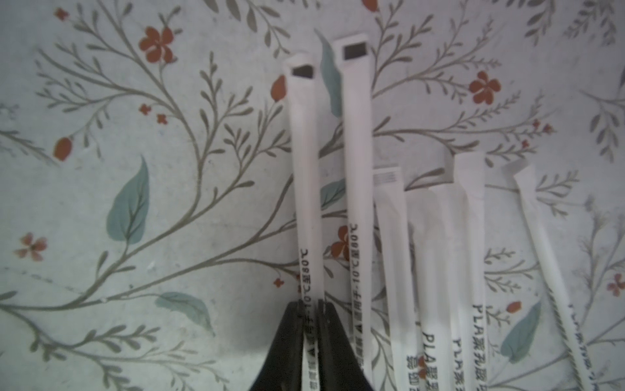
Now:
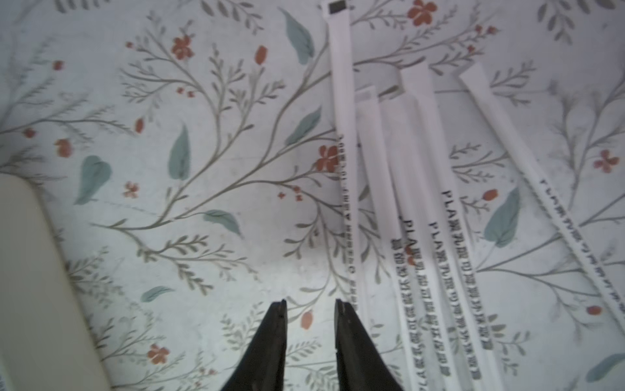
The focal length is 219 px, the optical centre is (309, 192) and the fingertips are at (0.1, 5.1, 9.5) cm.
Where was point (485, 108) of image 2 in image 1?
[530, 216]
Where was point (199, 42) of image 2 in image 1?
[188, 44]
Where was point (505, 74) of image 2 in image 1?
[551, 179]
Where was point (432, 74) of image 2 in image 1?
[484, 165]
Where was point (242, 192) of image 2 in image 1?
[223, 273]
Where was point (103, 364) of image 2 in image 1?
out of view
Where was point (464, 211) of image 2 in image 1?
[487, 324]
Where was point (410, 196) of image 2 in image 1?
[437, 306]
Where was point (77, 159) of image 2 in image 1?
out of view
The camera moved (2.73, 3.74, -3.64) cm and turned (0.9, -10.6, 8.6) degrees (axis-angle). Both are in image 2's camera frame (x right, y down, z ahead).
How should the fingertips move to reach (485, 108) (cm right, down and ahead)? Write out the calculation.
Match in image 1: (530, 216)
Lens distortion: small
With the camera's turn undone = (530, 216) rotated by (-0.9, 10.6, -8.6) degrees = (634, 181)
Parallax in x = 634 - 485 = 149 px
Pixels from centre = 634 - 309 = 325 px
Depth = (focal length * move right - pixels from centre * move ahead) / parallax = (219 * 2.73 - 325 * (-3.64)) / 149 = (597.87 - (-1183)) / 149 = 1780.87 / 149 = 12.0 cm
Right of the camera ~ 9.7 cm
Down from the camera ~ -4.3 cm
From the fingertips = (right, down, depth) - fingertips = (9.7, -4.3, 12.0) - (0.1, 5.1, 9.5) = (9.6, -9.4, 2.5) cm
Would closing now pinch that exact spot? no
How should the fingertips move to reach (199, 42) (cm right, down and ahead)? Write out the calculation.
Match in image 1: (188, 44)
Lens distortion: small, but non-square pixels can throw off triangulation
Estimated depth ~ 13.0 cm
Right of the camera ~ -6.5 cm
Down from the camera ~ -8.3 cm
From the fingertips = (right, down, depth) - fingertips = (-6.5, -8.3, 13.0) - (0.1, 5.1, 9.5) = (-6.6, -13.4, 3.5) cm
Would closing now pinch that exact spot? no
